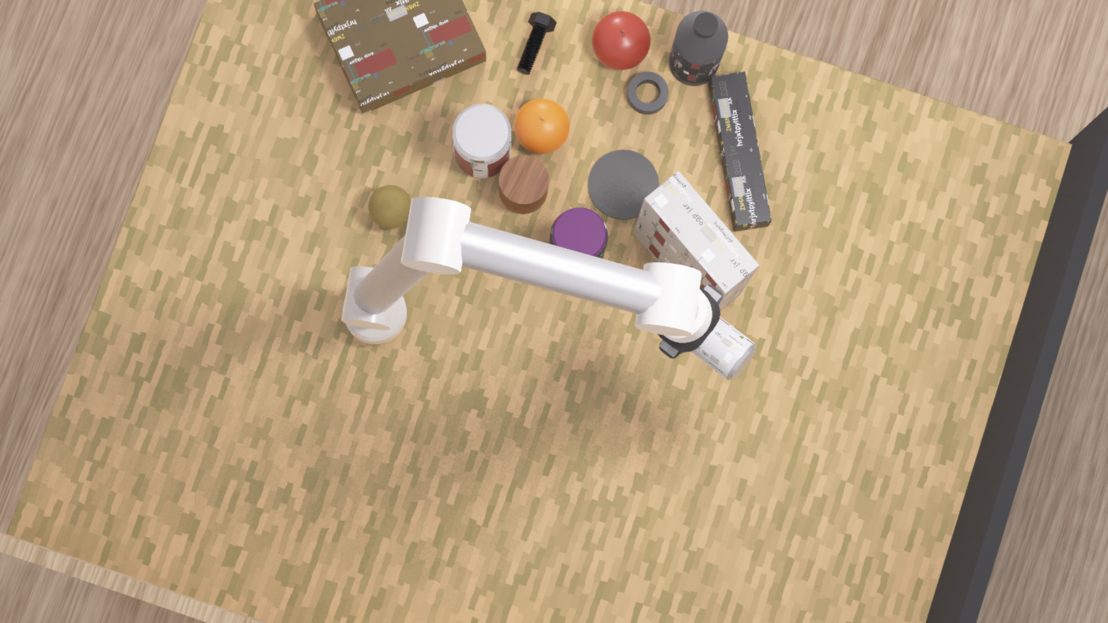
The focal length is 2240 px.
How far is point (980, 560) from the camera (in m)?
2.65
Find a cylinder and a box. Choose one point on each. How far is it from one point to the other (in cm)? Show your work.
Cylinder: at (523, 184), depth ≈ 286.2 cm
Box: at (739, 151), depth ≈ 290.3 cm
Offset across the image ≈ 28.3 cm
Depth offset = 290.3 − 286.2 = 4.1 cm
Total distance = √(offset across the image² + depth offset²) = √(28.3² + 4.1²) = 28.6 cm
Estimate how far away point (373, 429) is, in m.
2.87
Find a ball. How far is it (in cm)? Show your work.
Position in the image: (389, 206)
Edges: (385, 228), (392, 185)
Span in pixels = √((392 − 385)² + (228 − 185)²) = 44 px
Real span ≈ 5.6 cm
Distance from the camera = focal length × real span ÷ span in pixels = 2240 × 5.6 ÷ 44 = 285.1 cm
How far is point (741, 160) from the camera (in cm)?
290.1
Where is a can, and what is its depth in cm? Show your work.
Position in the image: (481, 140)
Edges: (453, 141), (510, 141)
Span in pixels = 510 − 453 = 57 px
Real span ≈ 7.3 cm
Distance from the camera = focal length × real span ÷ span in pixels = 2240 × 7.3 ÷ 57 = 286.9 cm
